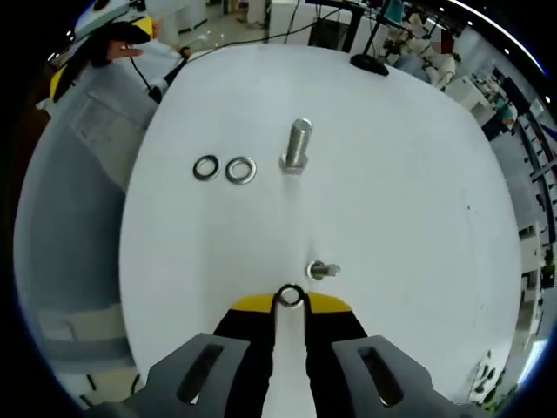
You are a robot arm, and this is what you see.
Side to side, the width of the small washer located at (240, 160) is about 3.5 centimetres.
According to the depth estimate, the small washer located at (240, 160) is 20.5 centimetres from the camera.
